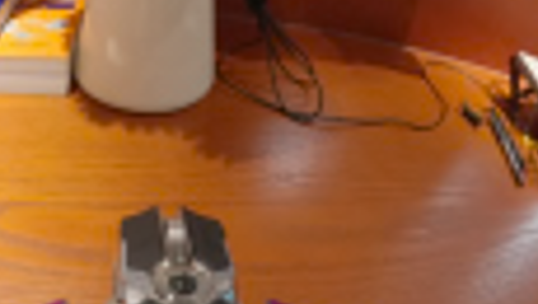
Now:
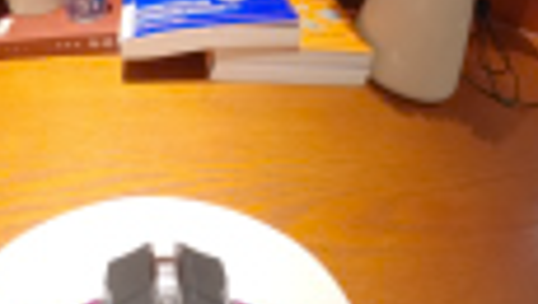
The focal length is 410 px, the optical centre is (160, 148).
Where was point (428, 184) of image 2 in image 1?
[66, 196]
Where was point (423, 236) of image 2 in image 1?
[15, 247]
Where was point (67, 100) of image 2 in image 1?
out of view
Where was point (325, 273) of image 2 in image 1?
out of view
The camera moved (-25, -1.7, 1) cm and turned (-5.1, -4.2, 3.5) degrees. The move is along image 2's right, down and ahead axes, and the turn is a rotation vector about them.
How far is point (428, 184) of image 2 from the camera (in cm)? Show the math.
In image 1: (66, 196)
Lens distortion: too large to triangulate
Depth ≈ 26.8 cm
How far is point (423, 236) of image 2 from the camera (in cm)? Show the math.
In image 1: (15, 247)
Lens distortion: too large to triangulate
Depth ≈ 23.6 cm
